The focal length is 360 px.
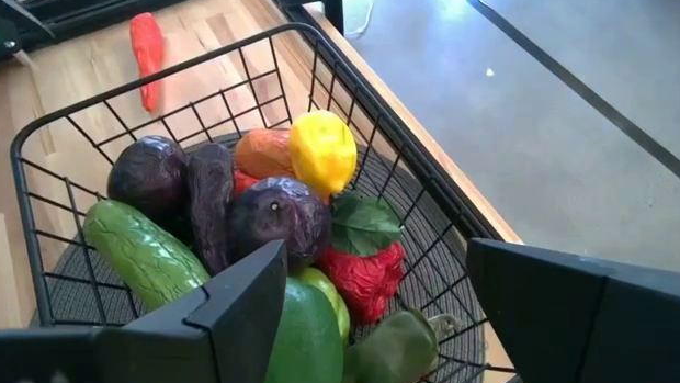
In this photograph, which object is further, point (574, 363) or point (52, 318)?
point (52, 318)

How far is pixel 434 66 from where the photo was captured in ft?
5.329

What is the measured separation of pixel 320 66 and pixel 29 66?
354 millimetres

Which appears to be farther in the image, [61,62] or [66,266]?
[61,62]

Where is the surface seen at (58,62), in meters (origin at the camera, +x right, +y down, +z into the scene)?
(-0.345, -0.158, 0.437)

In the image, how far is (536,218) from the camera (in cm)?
125.8

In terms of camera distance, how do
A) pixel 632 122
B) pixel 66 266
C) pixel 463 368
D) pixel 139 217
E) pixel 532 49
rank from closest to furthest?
1. pixel 139 217
2. pixel 463 368
3. pixel 66 266
4. pixel 632 122
5. pixel 532 49

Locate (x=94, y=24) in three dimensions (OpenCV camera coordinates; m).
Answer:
(-0.316, -0.215, 0.459)

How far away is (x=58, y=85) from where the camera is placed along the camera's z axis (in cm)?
42.0

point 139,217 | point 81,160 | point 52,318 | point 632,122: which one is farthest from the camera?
point 632,122

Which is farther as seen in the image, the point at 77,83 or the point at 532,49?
the point at 532,49

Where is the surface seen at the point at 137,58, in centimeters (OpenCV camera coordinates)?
(-23.9, -15.6, 42.0)

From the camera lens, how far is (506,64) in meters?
1.637

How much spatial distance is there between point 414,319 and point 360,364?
40 millimetres

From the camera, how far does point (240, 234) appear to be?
0.222 metres

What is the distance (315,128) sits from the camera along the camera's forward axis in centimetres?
26.2

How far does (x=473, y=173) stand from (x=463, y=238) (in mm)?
1096

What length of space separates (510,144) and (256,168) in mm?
1358

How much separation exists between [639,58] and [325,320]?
218.8cm

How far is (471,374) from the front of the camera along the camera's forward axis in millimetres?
274

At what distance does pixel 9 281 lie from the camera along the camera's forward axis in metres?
0.311

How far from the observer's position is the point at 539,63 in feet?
5.390

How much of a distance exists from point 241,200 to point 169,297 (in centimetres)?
7.0
